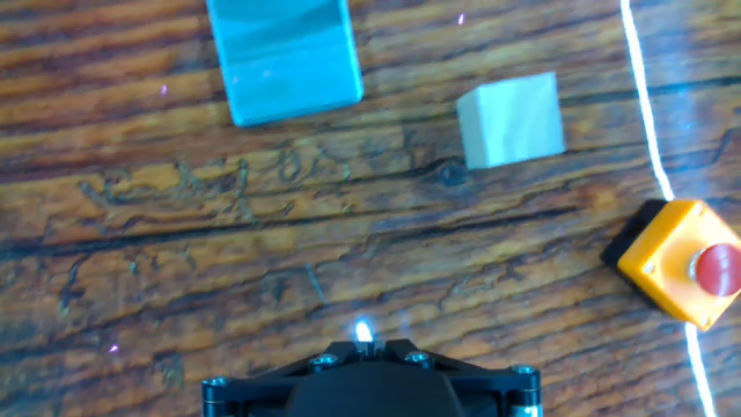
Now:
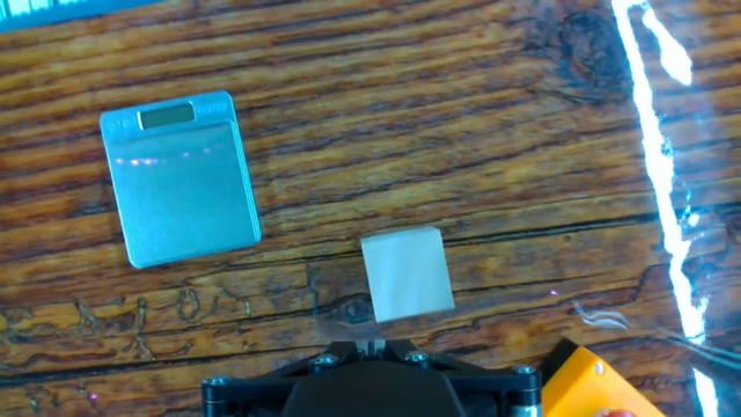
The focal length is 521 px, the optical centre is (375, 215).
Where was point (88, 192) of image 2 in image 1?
[187, 49]
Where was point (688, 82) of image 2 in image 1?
out of view
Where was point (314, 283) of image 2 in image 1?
[410, 145]
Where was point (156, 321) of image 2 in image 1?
[258, 182]
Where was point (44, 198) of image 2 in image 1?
[140, 55]
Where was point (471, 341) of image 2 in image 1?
[561, 203]
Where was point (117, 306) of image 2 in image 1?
[219, 167]
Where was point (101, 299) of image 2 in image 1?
[201, 160]
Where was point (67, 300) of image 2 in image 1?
[167, 161]
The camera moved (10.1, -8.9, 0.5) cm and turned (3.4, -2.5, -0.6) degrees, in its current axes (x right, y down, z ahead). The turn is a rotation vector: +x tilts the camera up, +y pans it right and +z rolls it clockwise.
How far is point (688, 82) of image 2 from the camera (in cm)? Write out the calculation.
Same point in image 1: out of view, so can't triangulate
Estimated depth ~ 44.8 cm
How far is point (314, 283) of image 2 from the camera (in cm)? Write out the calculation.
Same point in image 1: (410, 145)
Lens distortion: small
Without the rotation = (410, 145) rotated by (-3.4, 2.5, 0.6) degrees = (433, 177)
Disparity in x = 433 - 314 = 119 px
Pixels from centre = 433 - 375 = 58 px
Depth = (focal length * move right - pixels from centre * move ahead) / disparity = (521 * 10.1 - 58 * 0.5) / 119 = (5262.1 - 29) / 119 = 5233.1 / 119 = 44.0 cm
